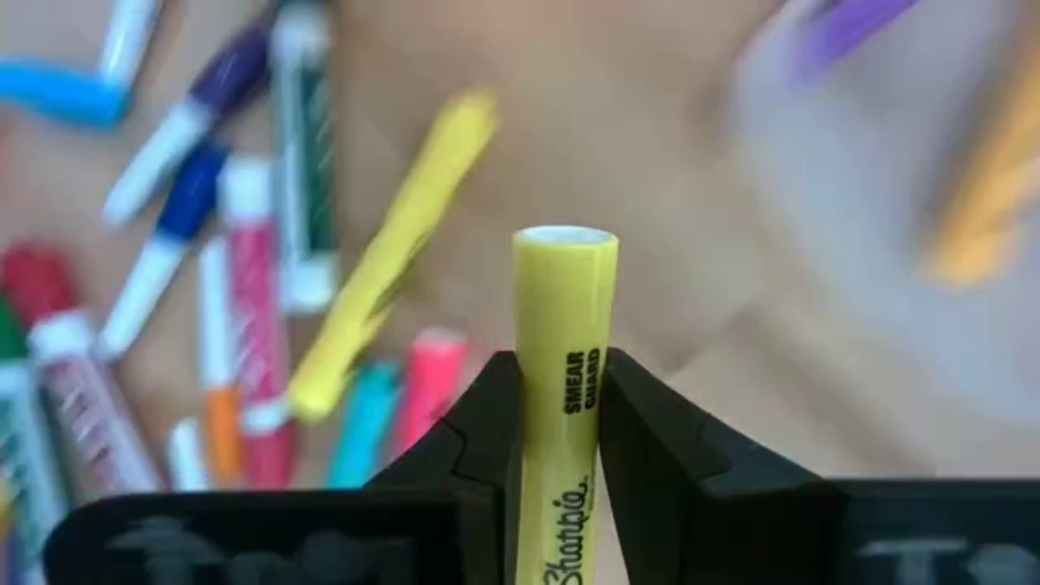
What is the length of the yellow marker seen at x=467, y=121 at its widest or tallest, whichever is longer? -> around 131 mm
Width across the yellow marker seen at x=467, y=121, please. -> around 15 mm
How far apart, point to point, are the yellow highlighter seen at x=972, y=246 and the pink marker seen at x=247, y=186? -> around 255 mm
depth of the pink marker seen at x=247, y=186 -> around 172 mm
